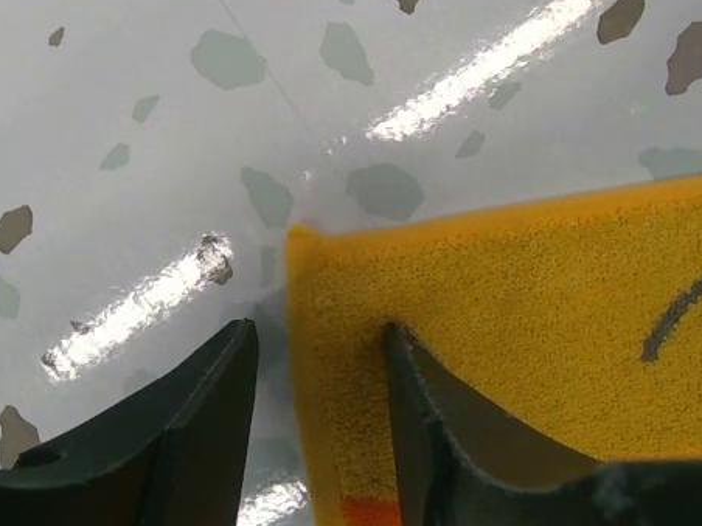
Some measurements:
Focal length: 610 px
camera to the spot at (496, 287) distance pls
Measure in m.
0.149 metres

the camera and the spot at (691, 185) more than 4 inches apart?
yes

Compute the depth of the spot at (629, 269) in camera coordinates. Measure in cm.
14.7 centimetres

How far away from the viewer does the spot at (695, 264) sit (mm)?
146 millimetres

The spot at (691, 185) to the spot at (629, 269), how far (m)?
0.025 metres

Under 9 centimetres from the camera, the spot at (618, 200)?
no

